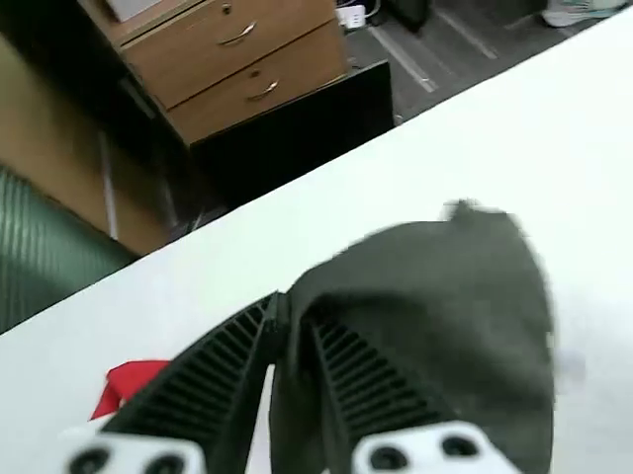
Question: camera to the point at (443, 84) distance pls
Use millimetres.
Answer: about 1564 millimetres

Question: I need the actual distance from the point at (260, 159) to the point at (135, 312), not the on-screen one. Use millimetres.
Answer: about 817 millimetres

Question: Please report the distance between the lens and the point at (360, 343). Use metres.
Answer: about 0.105 metres

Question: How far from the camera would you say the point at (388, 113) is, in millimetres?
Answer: about 1192 millimetres

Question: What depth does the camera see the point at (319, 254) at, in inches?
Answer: about 17.8 inches

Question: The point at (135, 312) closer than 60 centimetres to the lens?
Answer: yes

